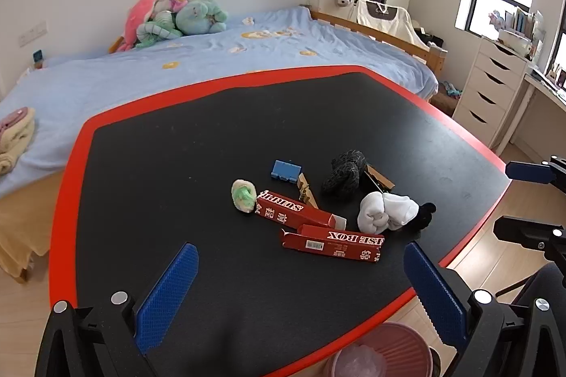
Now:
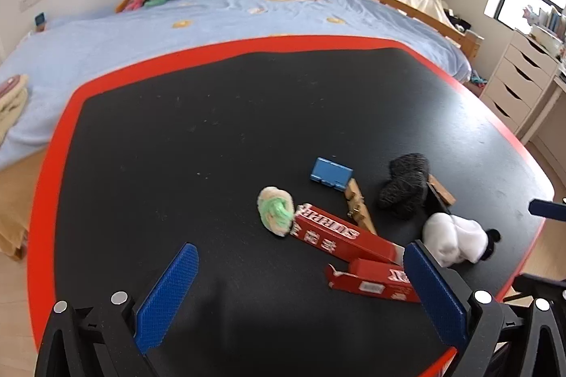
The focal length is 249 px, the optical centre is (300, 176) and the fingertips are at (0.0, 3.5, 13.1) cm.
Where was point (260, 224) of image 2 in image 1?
[233, 206]
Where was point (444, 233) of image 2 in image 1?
[372, 202]
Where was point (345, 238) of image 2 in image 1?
[292, 211]
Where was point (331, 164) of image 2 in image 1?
[285, 164]
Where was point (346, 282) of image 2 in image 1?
[294, 241]
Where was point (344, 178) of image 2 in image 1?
[296, 173]
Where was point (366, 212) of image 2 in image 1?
[310, 194]
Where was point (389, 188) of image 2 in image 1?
[329, 177]
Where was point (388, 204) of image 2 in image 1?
[329, 189]
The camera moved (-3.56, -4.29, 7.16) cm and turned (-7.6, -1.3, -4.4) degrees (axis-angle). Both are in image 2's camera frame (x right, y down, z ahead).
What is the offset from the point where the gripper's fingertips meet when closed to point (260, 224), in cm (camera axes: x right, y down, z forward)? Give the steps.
In image 1: (233, 206)
Lens distortion: small
Without the rotation = (233, 206) rotated by (7.6, 1.3, 4.4) degrees = (239, 168)
Disparity in y = 168 − 224 = -56 px
Pixels from centre = 168 − 176 = -8 px
Depth = (focal length × move down − pixels from centre × move ahead) ÷ disparity = (249 × (-4.29) − (-8) × 7.16) ÷ (-56) = (-1068.21 − (-57.28)) ÷ (-56) = -1010.93 ÷ (-56) = 18.1 cm
Right of the camera = (x − centre x) × depth ÷ focal length = (260 − 300) × 18.1 ÷ 249 = -2.9 cm
Down from the camera = (y − centre y) × depth ÷ focal length = (224 − 176) × 18.1 ÷ 249 = 3.5 cm
From the fingertips = (right, down, depth) − fingertips = (-2.9, 3.5, 18.1) − (0.0, 3.5, 13.1) = (-2.9, 0.0, 5.0) cm
Between the fingers? no
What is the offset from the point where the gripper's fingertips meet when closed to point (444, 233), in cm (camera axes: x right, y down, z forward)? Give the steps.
In image 1: (372, 202)
Lens distortion: too large to triangulate
Depth by eye ≈ 16.2 cm
Right of the camera ≈ 10.9 cm
Down from the camera ≈ 4.3 cm
From the fingertips = (right, down, depth) − fingertips = (10.9, 4.3, 16.2) − (0.0, 3.5, 13.1) = (10.9, 0.8, 3.1) cm
Between the fingers? no
